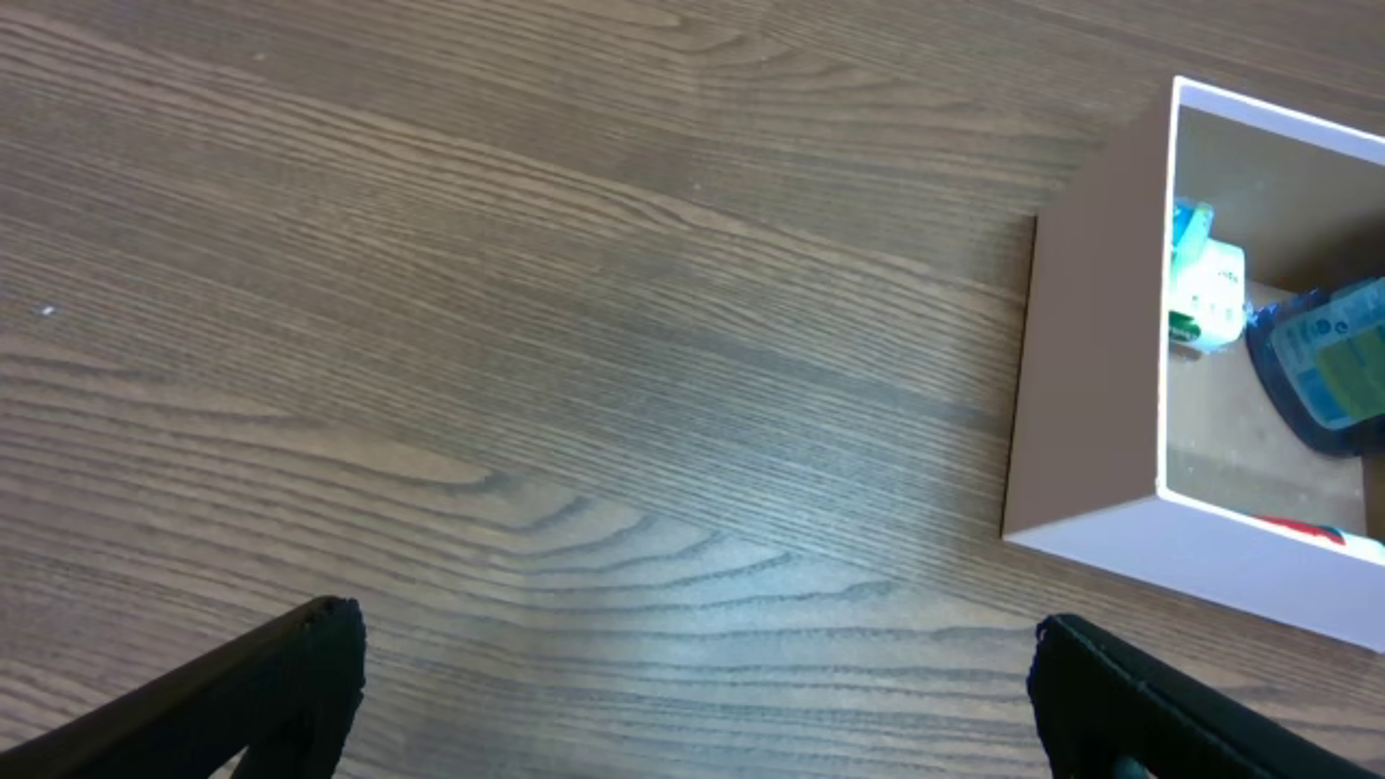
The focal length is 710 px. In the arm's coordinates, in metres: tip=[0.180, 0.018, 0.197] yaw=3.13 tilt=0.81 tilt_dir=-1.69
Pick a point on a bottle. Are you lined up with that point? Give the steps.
Bottle: at (1314, 336)
Spot straight below the gripper: (630, 644)
Error right in the image ≈ 0.319 m
Error up in the image ≈ 0.142 m
Image right, in the arm's axes = (cos(yaw), sin(yaw)) = (cos(3.13), sin(3.13)) = (-1.000, 0.012)
Image up, in the arm's axes = (-sin(yaw), cos(yaw)) = (-0.012, -1.000)
Move = error right × image right + error up × image up = 0.319 × (-1.000, 0.012) + 0.142 × (-0.012, -1.000) = (-0.321, -0.138) m
New position = tip + move = (0.180, 0.018) + (-0.321, -0.138) = (-0.141, -0.120) m
Length of the move = √((-0.321)² + (-0.138)²) = 0.349 m
Lined up (within 0.02 m)? 0.349 ≥ 0.02, so no
